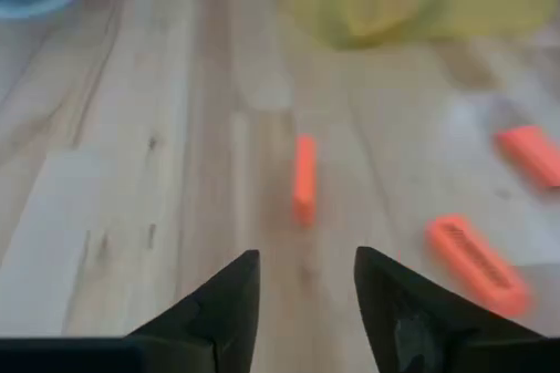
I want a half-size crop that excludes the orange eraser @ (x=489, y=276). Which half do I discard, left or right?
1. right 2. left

1

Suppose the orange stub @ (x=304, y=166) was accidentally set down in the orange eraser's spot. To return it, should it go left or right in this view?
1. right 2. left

2

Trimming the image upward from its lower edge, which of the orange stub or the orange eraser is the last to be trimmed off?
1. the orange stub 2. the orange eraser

1

